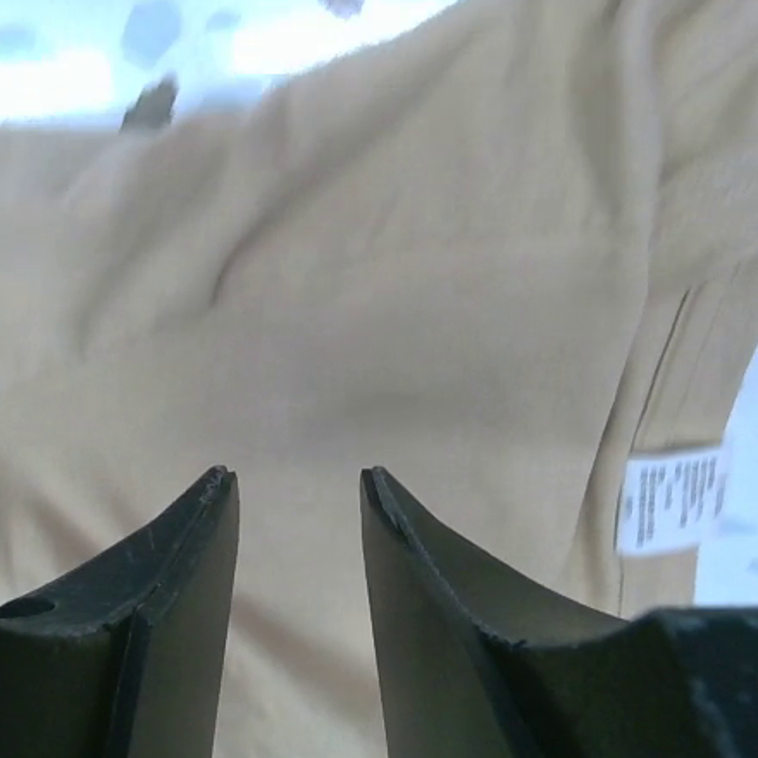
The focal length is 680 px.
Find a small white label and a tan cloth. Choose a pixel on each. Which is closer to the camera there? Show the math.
Small white label: at (674, 490), depth ≈ 19.3 cm
Tan cloth: at (483, 260), depth ≈ 17.2 cm
Comparison: 17.2 < 19.3
Answer: tan cloth
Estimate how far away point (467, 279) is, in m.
0.17
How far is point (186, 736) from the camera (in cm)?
8.8
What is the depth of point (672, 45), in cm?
15.2
